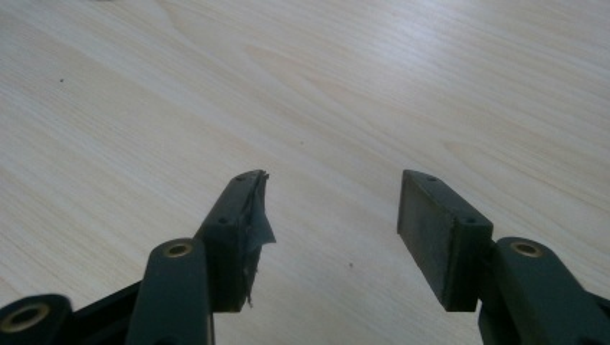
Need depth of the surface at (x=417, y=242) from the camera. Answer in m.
Around 0.09 m.
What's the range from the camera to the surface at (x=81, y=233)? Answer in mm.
Around 158 mm.
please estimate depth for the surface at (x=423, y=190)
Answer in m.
Around 0.09 m.
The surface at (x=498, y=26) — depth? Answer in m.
Around 0.25 m.
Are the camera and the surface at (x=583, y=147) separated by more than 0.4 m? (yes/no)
No.
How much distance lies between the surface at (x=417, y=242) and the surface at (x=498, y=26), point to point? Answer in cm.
Around 24 cm.
